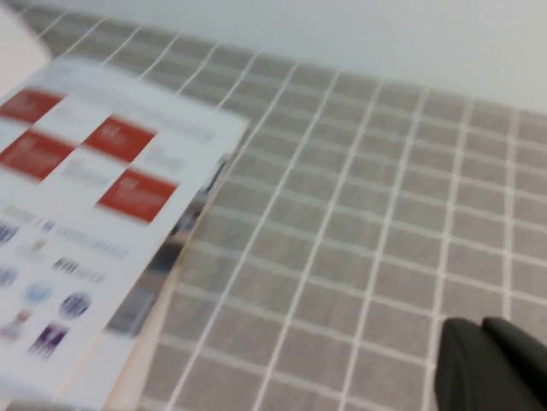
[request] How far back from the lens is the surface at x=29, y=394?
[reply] about 29.6 cm
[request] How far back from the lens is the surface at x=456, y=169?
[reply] about 47.8 cm
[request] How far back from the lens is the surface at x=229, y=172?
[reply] about 44.5 cm
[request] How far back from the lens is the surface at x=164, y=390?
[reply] about 30.7 cm
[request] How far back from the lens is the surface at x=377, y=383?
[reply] about 32.4 cm
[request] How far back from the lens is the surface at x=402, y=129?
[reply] about 51.3 cm
